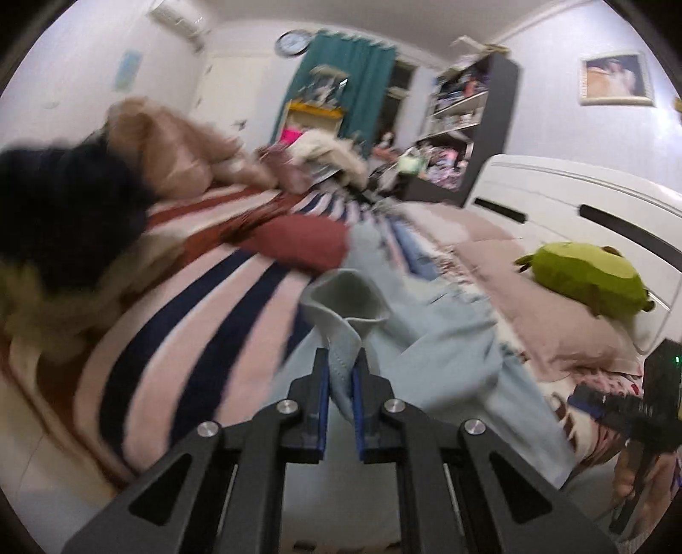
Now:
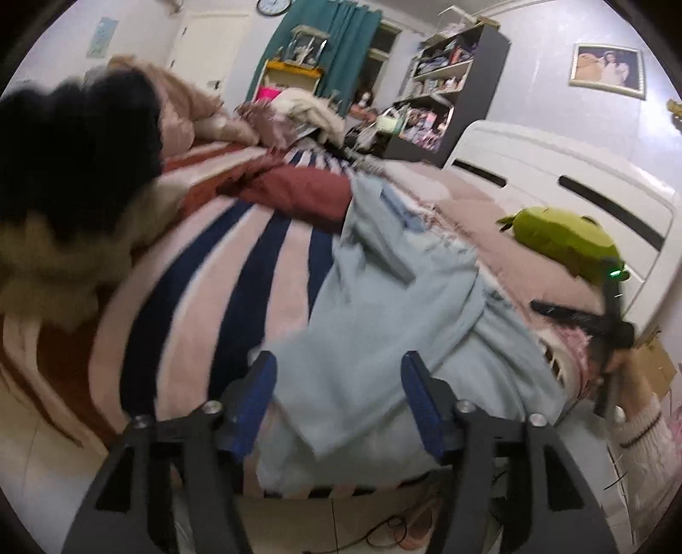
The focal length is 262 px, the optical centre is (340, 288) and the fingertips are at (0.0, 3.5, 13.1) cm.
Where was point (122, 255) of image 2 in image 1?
[107, 304]
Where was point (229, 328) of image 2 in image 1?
[192, 387]
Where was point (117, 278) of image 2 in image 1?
[103, 324]
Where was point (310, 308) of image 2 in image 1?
[276, 373]
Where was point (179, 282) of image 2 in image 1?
[157, 336]
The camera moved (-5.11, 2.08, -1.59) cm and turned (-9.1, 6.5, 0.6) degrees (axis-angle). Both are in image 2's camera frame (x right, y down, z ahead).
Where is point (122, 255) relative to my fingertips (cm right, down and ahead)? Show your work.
Same point in image 1: (107, 304)
Lens distortion: too large to triangulate
Depth ~ 15.8 cm
Right of the camera ~ -17.9 cm
Down from the camera ~ -2.7 cm
From the fingertips = (right, down, depth) - fingertips = (-17.9, -2.7, 15.8) - (0.0, 3.5, 13.1) = (-17.9, -6.2, 2.7) cm
Between the fingers? no
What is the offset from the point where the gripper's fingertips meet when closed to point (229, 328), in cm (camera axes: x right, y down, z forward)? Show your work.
Same point in image 1: (192, 387)
Lens distortion: too large to triangulate
Depth ~ 18.5 cm
Right of the camera ~ -8.4 cm
Down from the camera ~ 3.0 cm
From the fingertips = (right, down, depth) - fingertips = (-8.4, 3.0, 18.5) - (0.0, 3.5, 13.1) = (-8.4, -0.5, 5.4) cm
Between the fingers? no
